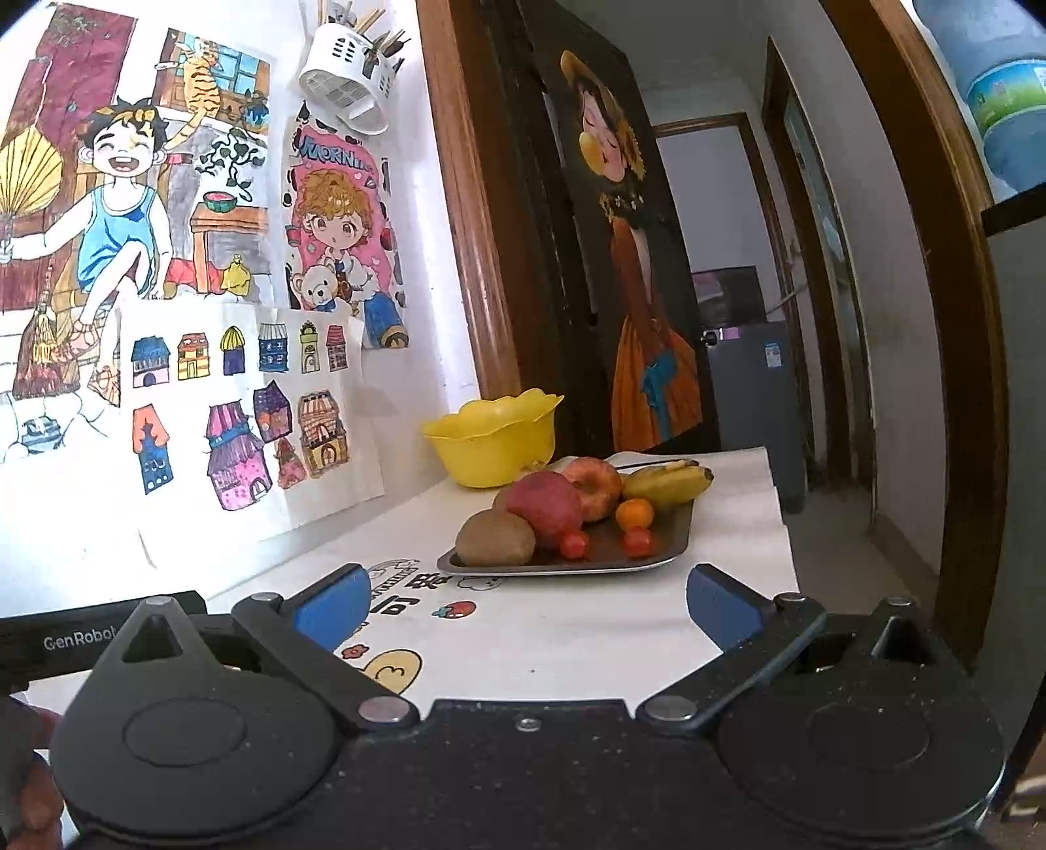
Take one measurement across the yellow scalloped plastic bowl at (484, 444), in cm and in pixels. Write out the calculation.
True size ~ 17.3 cm
Edge pixels: (444, 464), (554, 411)
Size in the image = sqrt((554 - 444)**2 + (464 - 411)**2) = 122 px
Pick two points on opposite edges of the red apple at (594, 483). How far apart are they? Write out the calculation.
True size ~ 6.1 cm
Edge pixels: (583, 457), (609, 514)
Size in the image = sqrt((609 - 583)**2 + (514 - 457)**2) = 63 px
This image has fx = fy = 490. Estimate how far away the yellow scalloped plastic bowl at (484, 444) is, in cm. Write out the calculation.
Distance from the camera = focal length * true size / size in the image = 490 * 17.3 / 122 = 69.5 cm
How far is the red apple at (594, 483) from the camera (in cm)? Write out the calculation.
Distance from the camera = focal length * true size / size in the image = 490 * 6.1 / 63 = 47.4 cm
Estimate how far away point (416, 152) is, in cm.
79.7
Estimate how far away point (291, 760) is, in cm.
4.2
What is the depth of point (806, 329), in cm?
219.9
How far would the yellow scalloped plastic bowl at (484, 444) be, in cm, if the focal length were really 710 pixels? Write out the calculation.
Distance from the camera = focal length * true size / size in the image = 710 * 17.3 / 122 = 100.7 cm
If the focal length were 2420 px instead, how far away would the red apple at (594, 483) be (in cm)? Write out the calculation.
Distance from the camera = focal length * true size / size in the image = 2420 * 6.1 / 63 = 234.3 cm
